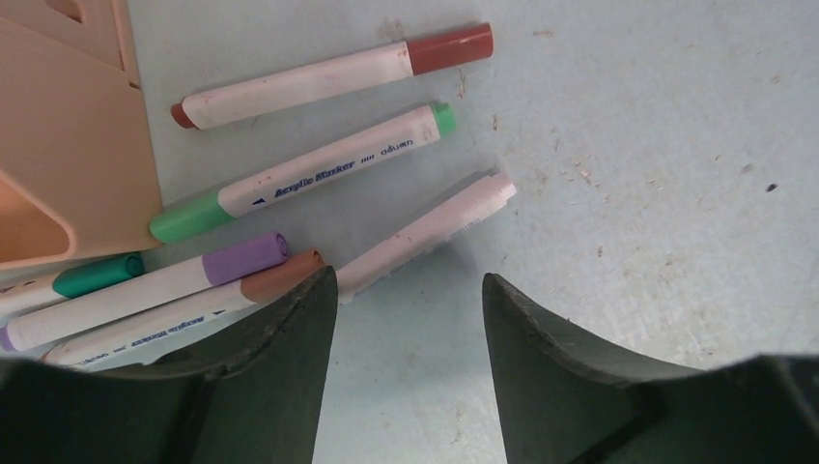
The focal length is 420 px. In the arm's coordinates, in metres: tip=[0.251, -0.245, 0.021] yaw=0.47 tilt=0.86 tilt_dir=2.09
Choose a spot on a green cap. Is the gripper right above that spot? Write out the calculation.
Green cap: at (106, 273)
Where the gripper would land: (409, 278)
Error right in the picture ≈ -0.117 m
Error up in the picture ≈ 0.003 m
Picture right, in the arm's axes = (cos(yaw), sin(yaw)) = (cos(0.47), sin(0.47)) = (0.892, 0.453)
Picture up, in the arm's axes = (-sin(yaw), cos(yaw)) = (-0.453, 0.892)
Move = error right * picture right + error up * picture up = -0.117 * (0.892, 0.453) + 0.003 * (-0.453, 0.892) = (-0.106, -0.050) m
New position = tip + move = (0.251, -0.245) + (-0.106, -0.050) = (0.145, -0.295) m
Distance to move = sqrt((-0.106)^2 + (-0.050)^2) = 0.117 m
Lined up (within 0.02 m)? 0.117 >= 0.02, so no
